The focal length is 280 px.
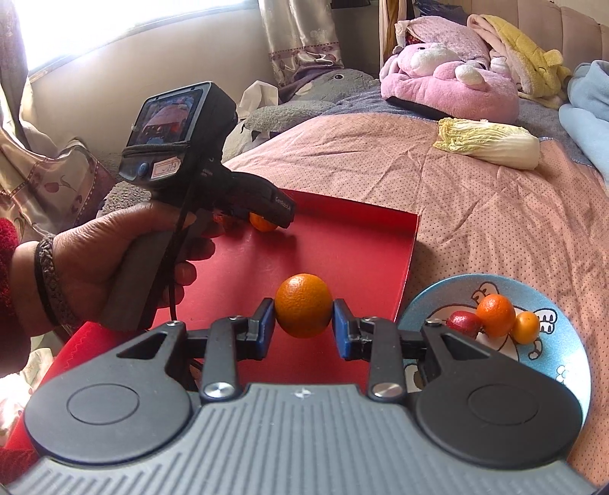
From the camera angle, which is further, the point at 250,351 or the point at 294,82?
the point at 294,82

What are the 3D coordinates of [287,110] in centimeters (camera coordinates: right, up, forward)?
(-5.8, 46.3, 95.0)

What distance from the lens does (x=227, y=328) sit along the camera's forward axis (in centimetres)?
8.8

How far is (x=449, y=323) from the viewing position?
0.219 m

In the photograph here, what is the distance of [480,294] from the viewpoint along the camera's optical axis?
242 mm

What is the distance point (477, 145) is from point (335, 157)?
0.864 ft

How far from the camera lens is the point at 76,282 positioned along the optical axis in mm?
149

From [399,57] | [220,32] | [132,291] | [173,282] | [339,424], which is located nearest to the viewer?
[339,424]

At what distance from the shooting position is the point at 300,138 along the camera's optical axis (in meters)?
0.547

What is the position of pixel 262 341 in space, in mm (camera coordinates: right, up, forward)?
(-15, -36, 96)

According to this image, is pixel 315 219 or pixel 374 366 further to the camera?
pixel 315 219

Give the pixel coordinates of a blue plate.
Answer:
(563, 343)

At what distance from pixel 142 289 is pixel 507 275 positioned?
34.3 centimetres

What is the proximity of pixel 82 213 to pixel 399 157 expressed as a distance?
943 mm

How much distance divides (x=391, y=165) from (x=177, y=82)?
1172mm

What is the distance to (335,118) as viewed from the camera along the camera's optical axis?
24.40 inches

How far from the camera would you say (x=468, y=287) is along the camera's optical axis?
24.4cm

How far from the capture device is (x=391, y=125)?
0.556m
